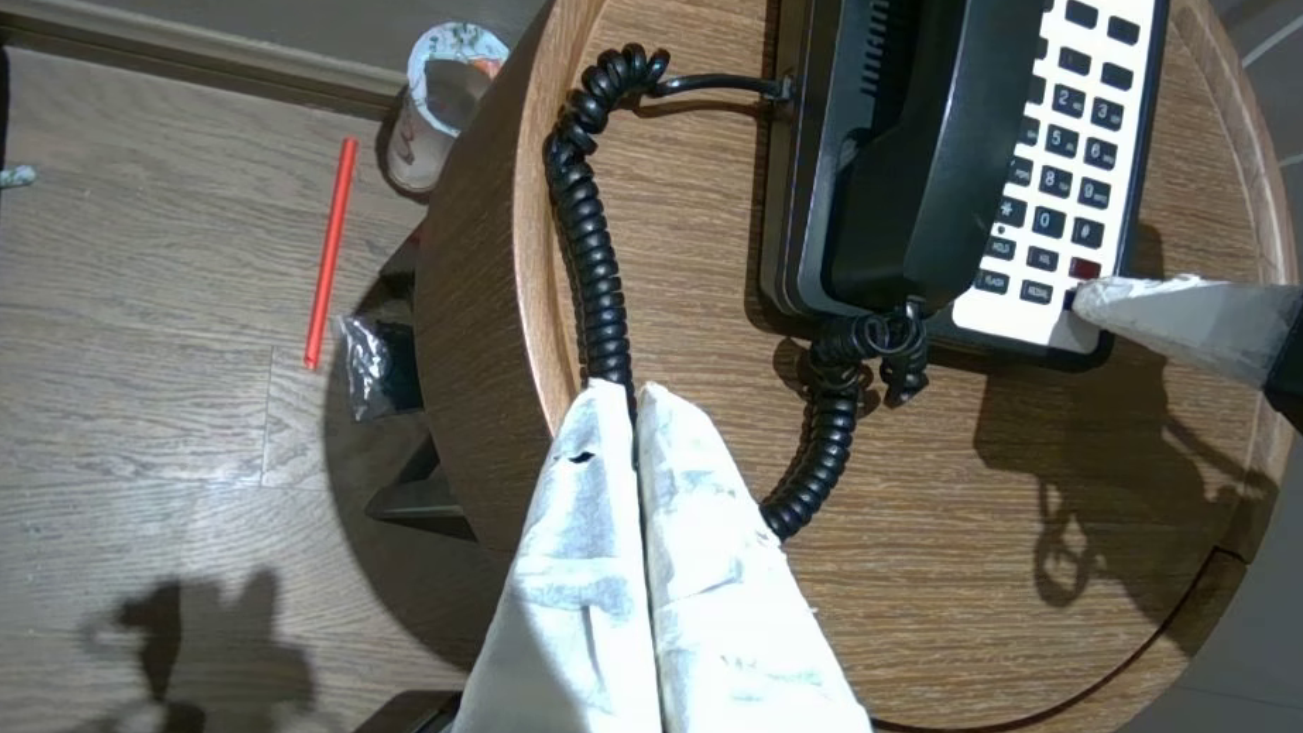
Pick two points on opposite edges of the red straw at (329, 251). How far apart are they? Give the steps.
Real span: about 23.8 cm
Edge pixels: (309, 369), (350, 137)
Span in pixels = sqrt((350 - 309)^2 + (369 - 137)^2) = 236 px
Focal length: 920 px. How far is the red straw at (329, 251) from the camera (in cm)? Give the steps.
Depth = focal length * real span / span in pixels = 920 * 23.8 / 236 = 92.8 cm
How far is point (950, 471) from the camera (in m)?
0.387
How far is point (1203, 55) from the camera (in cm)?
43.2
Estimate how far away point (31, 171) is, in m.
0.811
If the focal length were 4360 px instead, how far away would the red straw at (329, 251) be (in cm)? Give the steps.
Depth = focal length * real span / span in pixels = 4360 * 23.8 / 236 = 439.7 cm
